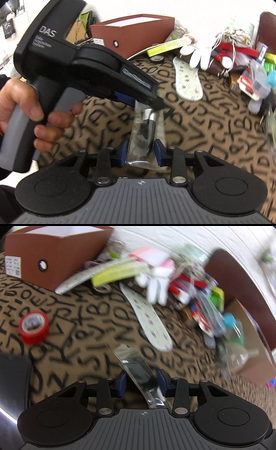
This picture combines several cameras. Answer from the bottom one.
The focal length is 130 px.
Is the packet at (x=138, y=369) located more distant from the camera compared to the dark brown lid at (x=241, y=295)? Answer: No
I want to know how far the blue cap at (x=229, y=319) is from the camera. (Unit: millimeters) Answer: About 264 mm
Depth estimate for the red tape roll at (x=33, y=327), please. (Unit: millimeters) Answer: About 137 mm
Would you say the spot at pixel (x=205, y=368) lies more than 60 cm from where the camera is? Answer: No
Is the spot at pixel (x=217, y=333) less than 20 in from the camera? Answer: Yes
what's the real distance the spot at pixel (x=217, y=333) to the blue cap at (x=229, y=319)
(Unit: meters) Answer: About 0.05 m
